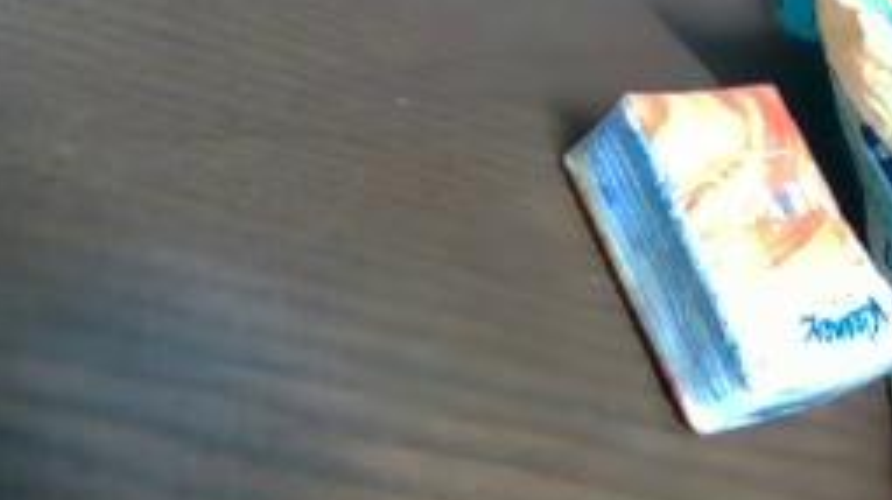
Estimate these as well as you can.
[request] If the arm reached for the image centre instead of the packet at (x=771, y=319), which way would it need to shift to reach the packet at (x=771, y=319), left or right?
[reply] right
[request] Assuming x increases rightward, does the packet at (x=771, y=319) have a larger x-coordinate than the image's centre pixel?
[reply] yes
